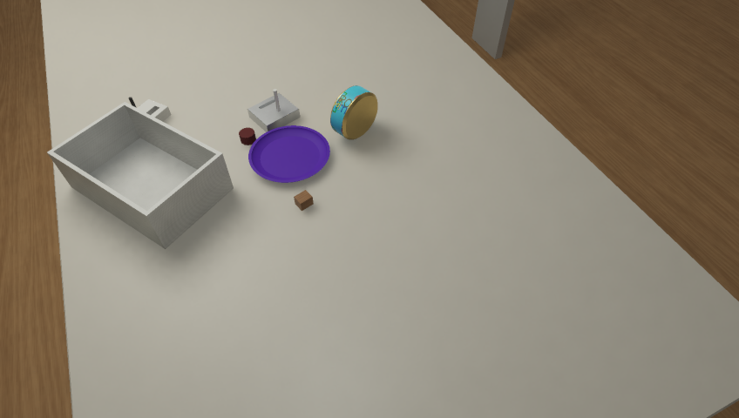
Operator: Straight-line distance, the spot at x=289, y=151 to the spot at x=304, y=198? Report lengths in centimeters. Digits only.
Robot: 12.1
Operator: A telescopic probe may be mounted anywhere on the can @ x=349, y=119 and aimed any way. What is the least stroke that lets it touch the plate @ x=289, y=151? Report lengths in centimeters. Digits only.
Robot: 1.9
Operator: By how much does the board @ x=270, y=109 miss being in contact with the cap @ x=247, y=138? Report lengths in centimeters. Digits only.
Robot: 2.0
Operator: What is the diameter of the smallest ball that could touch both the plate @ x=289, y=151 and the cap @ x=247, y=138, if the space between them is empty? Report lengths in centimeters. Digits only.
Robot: 0.7
